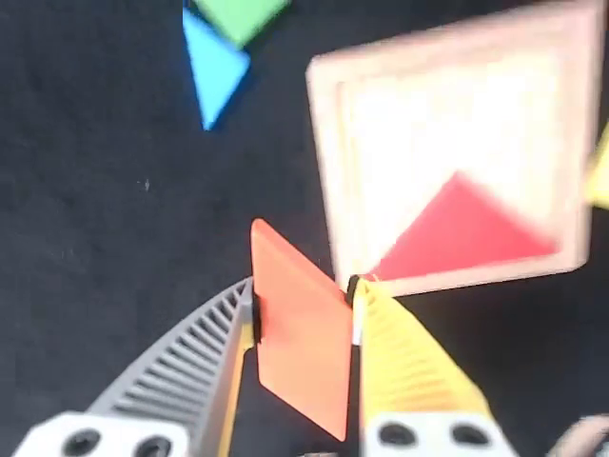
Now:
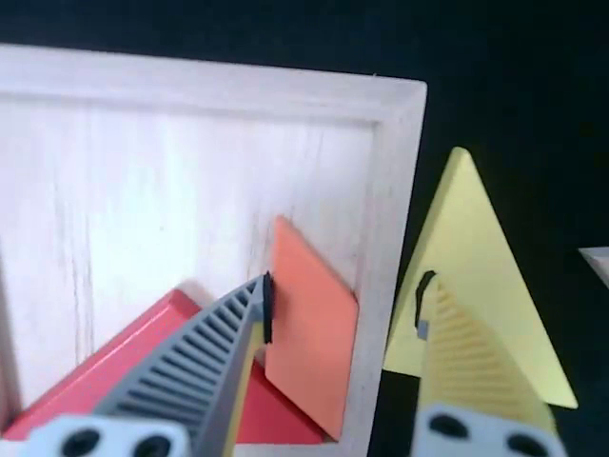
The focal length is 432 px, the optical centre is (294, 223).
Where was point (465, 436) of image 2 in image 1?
on the gripper
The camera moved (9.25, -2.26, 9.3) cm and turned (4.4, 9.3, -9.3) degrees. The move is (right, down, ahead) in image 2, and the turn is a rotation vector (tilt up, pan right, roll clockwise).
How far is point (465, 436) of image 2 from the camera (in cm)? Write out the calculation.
In image 1: it moves with the camera, so can't triangulate
Estimated depth ≈ 7.2 cm
